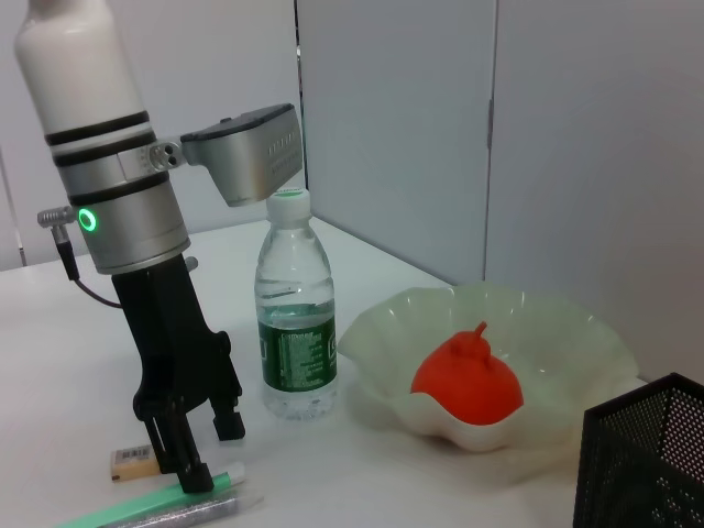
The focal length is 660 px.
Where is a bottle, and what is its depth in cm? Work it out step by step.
Position in the image: (295, 319)
Edges: (288, 189), (301, 420)
Span in pixels = sqrt((301 - 288)^2 + (420 - 189)^2) = 231 px
Physical span ≈ 17.9 cm
Distance = focal length * physical span / span in pixels = 660 * 17.9 / 231 = 51.1 cm
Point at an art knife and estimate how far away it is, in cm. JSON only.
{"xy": [144, 505], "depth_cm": 42.7}
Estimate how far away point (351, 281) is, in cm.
78.3
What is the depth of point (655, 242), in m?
0.527
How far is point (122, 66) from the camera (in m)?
0.362
